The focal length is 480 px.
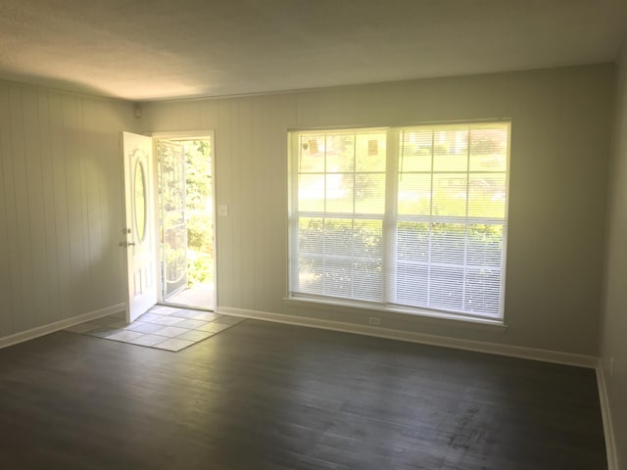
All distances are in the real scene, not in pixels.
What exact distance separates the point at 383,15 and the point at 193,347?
3.29 m

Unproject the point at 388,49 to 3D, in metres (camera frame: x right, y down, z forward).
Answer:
(0.52, -1.29, 3.37)

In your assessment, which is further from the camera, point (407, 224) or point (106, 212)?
point (106, 212)

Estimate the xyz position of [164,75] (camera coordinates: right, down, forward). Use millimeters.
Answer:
(-1291, -1376, 4188)

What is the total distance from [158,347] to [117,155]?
242 centimetres

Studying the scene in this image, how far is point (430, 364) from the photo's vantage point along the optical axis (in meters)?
4.09

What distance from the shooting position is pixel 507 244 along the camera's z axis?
4.23 m

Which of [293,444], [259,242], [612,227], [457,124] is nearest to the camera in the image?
[293,444]

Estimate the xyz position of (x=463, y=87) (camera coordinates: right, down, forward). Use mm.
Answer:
(1328, -1302, 4277)

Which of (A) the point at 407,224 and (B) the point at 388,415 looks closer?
(B) the point at 388,415

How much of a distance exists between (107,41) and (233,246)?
110 inches

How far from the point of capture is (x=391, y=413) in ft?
10.6

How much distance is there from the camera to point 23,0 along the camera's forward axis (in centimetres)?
238

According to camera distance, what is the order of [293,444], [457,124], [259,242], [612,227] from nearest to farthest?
[293,444]
[612,227]
[457,124]
[259,242]

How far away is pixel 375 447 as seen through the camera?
2.81m

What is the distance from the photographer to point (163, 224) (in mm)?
6113

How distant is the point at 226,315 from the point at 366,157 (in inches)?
95.1

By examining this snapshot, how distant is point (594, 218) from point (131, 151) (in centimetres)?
451

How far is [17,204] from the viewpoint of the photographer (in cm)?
456

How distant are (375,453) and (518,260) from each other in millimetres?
2272

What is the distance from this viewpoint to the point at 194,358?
422 centimetres

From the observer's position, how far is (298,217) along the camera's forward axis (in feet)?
17.0

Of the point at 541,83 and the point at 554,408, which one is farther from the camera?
the point at 541,83
